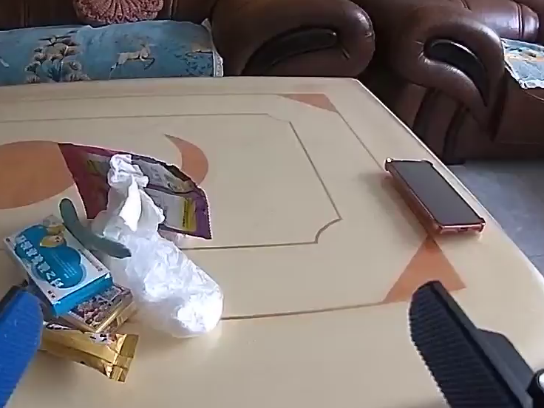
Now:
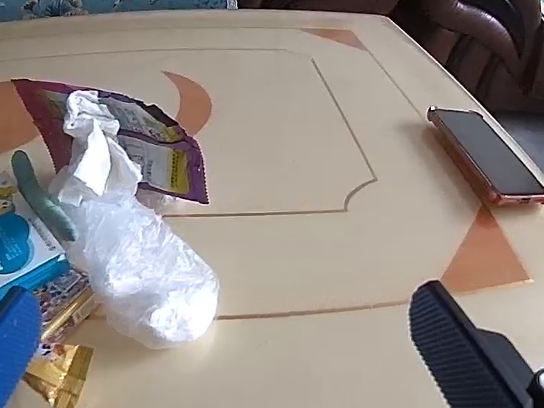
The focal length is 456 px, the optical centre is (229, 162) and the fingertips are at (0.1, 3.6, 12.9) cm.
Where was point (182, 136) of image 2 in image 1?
[193, 188]
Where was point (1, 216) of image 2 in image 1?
[56, 247]
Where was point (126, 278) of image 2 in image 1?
[158, 288]
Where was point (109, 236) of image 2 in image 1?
[144, 259]
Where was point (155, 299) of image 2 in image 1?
[180, 301]
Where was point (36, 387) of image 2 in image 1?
[94, 364]
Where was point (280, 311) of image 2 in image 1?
[270, 313]
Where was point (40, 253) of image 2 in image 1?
[91, 273]
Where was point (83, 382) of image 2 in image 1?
[131, 359]
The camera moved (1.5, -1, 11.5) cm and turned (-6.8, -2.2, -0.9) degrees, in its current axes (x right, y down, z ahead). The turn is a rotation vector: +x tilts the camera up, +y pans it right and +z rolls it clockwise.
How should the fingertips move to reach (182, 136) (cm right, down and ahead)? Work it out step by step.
Same point in image 1: (193, 188)
Lens distortion: small
Without the rotation = (193, 188) rotated by (6.8, 2.2, 0.9) degrees = (211, 133)
Shift in x = 211 - 182 = 29 px
Pixels from centre = 211 - 229 = -18 px
Depth = (focal length * move right - pixels from centre * move ahead) / shift = (456 * 1.5 - (-18) * 11.5) / 29 = (684 - (-207)) / 29 = 891 / 29 = 30.7 cm
Right of the camera = (x - centre x) * depth / focal length = (182 - 229) * 30.7 / 456 = -3.2 cm
Down from the camera = (y - centre y) * depth / focal length = (136 - 162) * 30.7 / 456 = -1.8 cm
From the fingertips = (right, down, depth) - fingertips = (-3.2, -1.8, 30.7) - (0.1, 3.6, 12.9) = (-3.3, -5.4, 17.8) cm
Would the fingertips close on that exact spot? no
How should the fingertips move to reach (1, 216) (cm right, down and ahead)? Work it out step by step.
Same point in image 1: (56, 247)
Lens distortion: too large to triangulate
Depth ~ 29.1 cm
Right of the camera ~ -16.1 cm
Down from the camera ~ 3.8 cm
From the fingertips = (right, down, depth) - fingertips = (-16.1, 3.8, 29.1) - (0.1, 3.6, 12.9) = (-16.2, 0.2, 16.2) cm
Would the fingertips close on that exact spot? no
